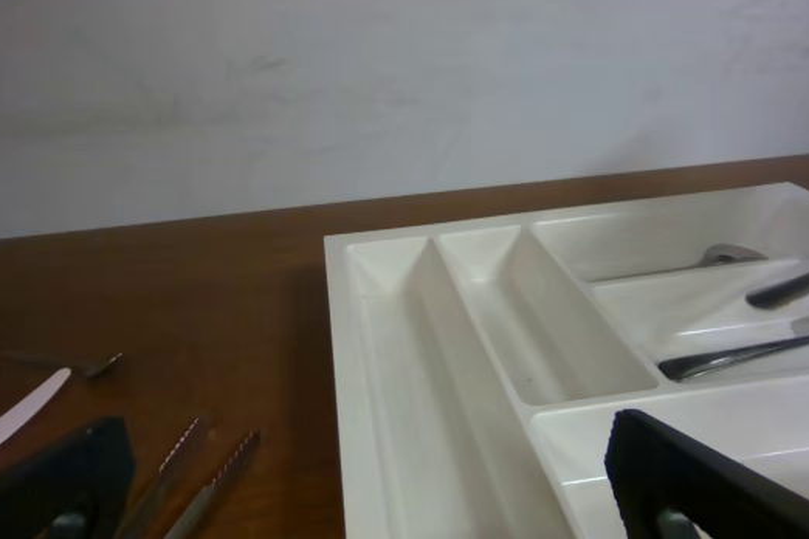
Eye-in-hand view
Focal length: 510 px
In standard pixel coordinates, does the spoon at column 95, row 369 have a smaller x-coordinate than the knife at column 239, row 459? yes
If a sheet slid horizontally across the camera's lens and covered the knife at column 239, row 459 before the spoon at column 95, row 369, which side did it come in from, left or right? right
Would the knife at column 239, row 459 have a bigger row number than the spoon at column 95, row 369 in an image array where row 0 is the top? yes
